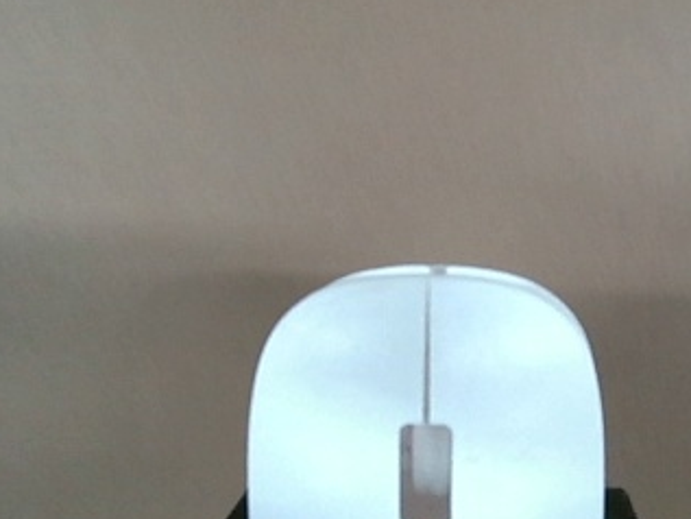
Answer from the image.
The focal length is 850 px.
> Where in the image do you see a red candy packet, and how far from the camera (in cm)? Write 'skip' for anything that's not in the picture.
skip
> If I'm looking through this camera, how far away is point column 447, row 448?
about 12.7 cm
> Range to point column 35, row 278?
about 21.9 cm
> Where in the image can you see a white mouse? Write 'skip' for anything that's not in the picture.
column 432, row 441
